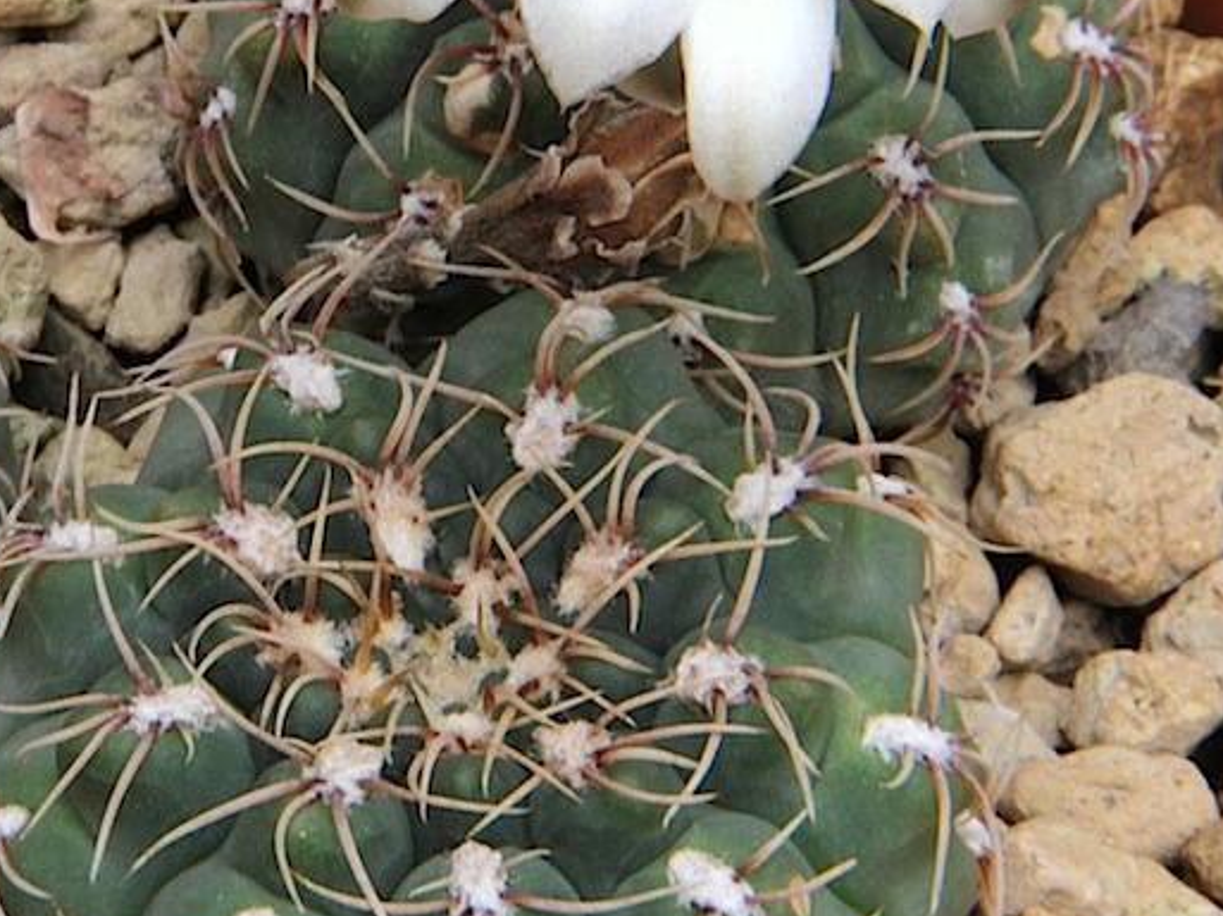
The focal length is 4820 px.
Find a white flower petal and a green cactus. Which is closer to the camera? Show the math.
White flower petal: at (754, 34), depth: about 26.5 cm
Green cactus: at (616, 177), depth: about 29.3 cm
Comparison: 26.5 < 29.3
Answer: white flower petal
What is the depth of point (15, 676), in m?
0.290
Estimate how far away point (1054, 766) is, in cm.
32.5
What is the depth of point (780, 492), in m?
0.287
